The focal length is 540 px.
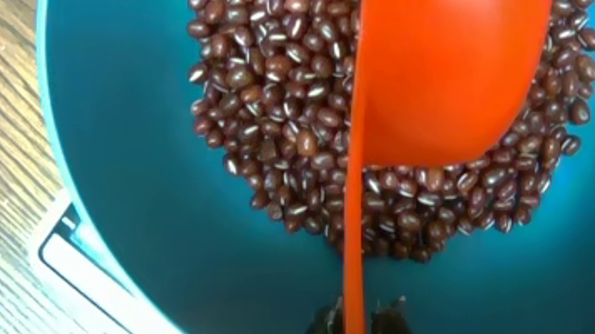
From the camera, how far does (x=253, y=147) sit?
0.17 meters

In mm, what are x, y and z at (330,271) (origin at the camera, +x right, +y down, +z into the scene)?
(11, 32, 169)

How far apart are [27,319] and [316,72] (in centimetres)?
17.7

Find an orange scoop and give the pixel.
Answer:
(453, 24)

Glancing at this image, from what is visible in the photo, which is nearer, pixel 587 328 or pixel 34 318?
pixel 587 328

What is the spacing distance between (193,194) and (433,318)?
7.8 centimetres

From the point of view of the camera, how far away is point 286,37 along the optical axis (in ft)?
0.53

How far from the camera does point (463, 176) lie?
164mm

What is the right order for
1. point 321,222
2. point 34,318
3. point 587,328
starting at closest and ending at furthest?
1. point 587,328
2. point 321,222
3. point 34,318

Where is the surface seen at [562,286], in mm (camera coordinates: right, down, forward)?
(72, 33, 141)

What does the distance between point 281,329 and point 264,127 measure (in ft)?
0.20

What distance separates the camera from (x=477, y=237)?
0.17m

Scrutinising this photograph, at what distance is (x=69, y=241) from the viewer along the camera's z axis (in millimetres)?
226

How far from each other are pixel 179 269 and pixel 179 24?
72mm

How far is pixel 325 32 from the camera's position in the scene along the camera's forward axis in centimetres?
15.8

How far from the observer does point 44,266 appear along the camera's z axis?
231 mm

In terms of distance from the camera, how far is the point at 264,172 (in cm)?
17.5

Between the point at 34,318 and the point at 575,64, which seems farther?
the point at 34,318
